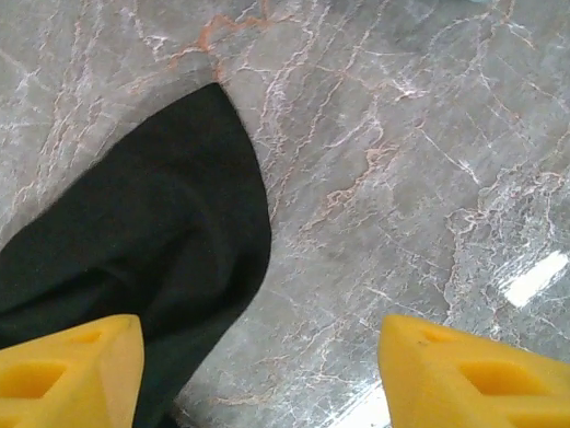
Determine if the dark cloth located at (159, 236) is positioned left of the end effector. Yes or no? yes
Would the gripper still be short of the dark cloth located at (159, 236) after advancing 10 cm in the direction it points? Yes or no? no
